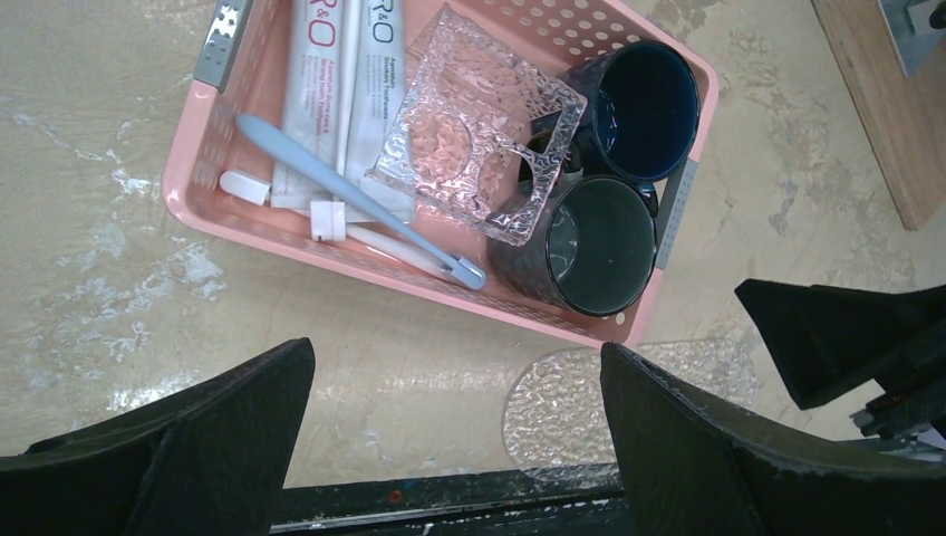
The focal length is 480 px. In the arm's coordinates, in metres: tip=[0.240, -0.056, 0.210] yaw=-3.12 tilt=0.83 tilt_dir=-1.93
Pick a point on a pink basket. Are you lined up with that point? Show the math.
Pink basket: at (557, 30)
Spot straight below the gripper: (355, 280)
Gap right in the picture ≈ 0.135 m
Gap up in the picture ≈ 0.177 m
Picture right, in the arm's axes = (cos(yaw), sin(yaw)) = (cos(-3.12), sin(-3.12)) = (-1.000, -0.022)
Picture up, in the arm's axes = (-sin(yaw), cos(yaw)) = (0.022, -1.000)
Move = gap right × picture right + gap up × picture up = 0.135 × (-1.000, -0.022) + 0.177 × (0.022, -1.000) = (-0.131, -0.180) m
New position = tip + move = (0.240, -0.056) + (-0.131, -0.180) = (0.109, -0.236) m
Length of the move = √((-0.131)² + (-0.180)²) = 0.223 m
Lined up (within 0.02 m)? 0.223 ≥ 0.02, so no
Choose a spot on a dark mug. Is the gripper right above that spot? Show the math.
Dark mug: at (579, 268)
Spot straight below the gripper: (355, 280)
Gap right in the picture ≈ 0.163 m
Gap up in the picture ≈ 0.008 m
Picture right, in the arm's axes = (cos(yaw), sin(yaw)) = (cos(-3.12), sin(-3.12)) = (-1.000, -0.022)
Picture up, in the arm's axes = (-sin(yaw), cos(yaw)) = (0.022, -1.000)
Move = gap right × picture right + gap up × picture up = 0.163 × (-1.000, -0.022) + 0.008 × (0.022, -1.000) = (-0.163, -0.012) m
New position = tip + move = (0.240, -0.056) + (-0.163, -0.012) = (0.077, -0.068) m
Length of the move = √((-0.163)² + (-0.012)²) = 0.163 m
Lined up (within 0.02 m)? 0.163 ≥ 0.02, so no
